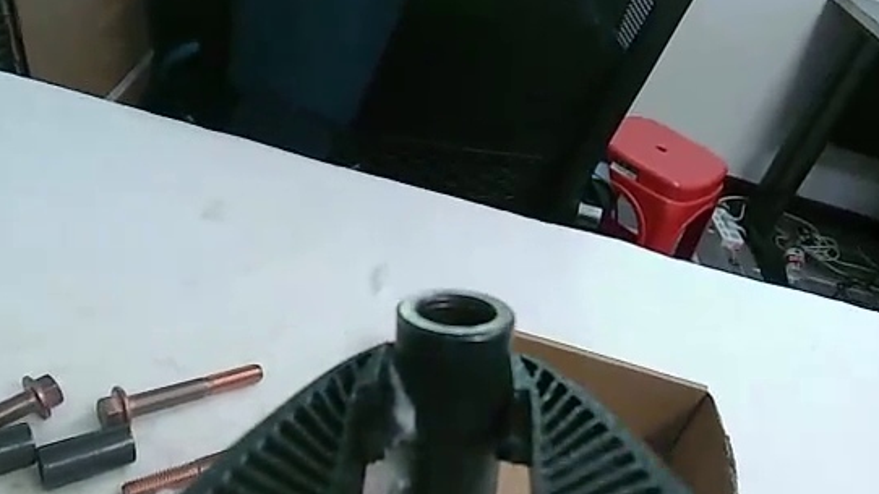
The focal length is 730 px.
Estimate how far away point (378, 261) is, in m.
0.453
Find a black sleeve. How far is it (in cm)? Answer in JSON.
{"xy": [450, 418], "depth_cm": 11.8}
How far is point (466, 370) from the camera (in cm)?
11.5
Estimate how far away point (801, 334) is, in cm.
51.2
